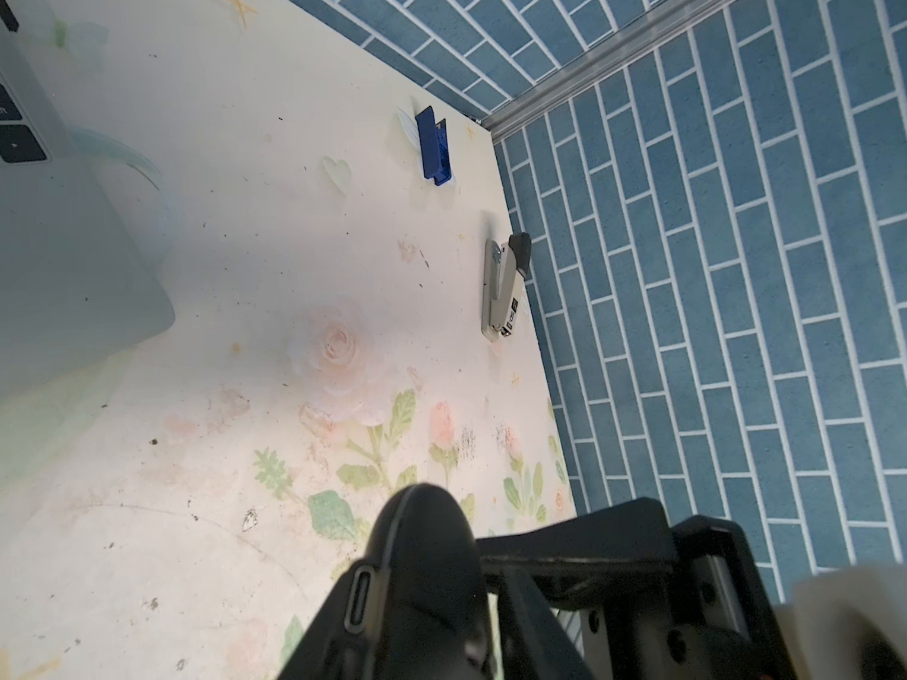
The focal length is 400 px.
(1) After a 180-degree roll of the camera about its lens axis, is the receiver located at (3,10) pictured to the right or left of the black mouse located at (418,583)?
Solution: right
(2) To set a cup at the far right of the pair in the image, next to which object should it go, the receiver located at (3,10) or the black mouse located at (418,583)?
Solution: the black mouse
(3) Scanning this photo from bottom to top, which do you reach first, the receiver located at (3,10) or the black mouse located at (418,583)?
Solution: the black mouse
